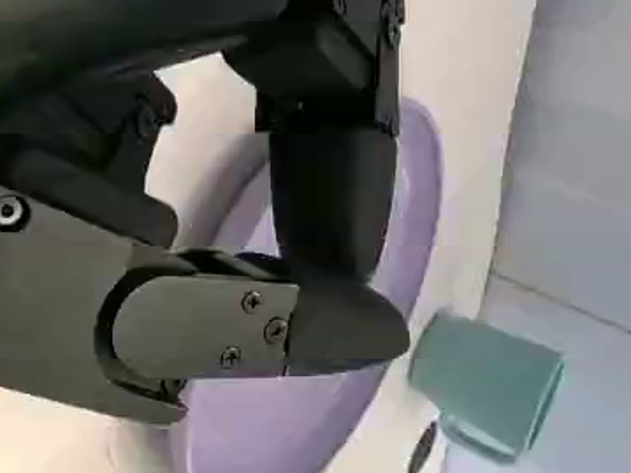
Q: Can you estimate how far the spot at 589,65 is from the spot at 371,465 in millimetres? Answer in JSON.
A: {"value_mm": 341}
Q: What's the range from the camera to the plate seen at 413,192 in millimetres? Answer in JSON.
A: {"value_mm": 356}
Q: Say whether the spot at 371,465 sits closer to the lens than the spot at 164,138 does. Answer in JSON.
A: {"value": false}
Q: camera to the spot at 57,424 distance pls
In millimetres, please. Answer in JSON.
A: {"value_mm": 225}
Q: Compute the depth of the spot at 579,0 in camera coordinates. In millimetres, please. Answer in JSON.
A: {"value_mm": 492}
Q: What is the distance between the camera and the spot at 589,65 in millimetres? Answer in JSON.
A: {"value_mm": 506}
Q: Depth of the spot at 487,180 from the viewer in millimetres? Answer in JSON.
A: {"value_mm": 531}
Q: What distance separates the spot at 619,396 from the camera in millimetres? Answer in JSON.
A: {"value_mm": 597}
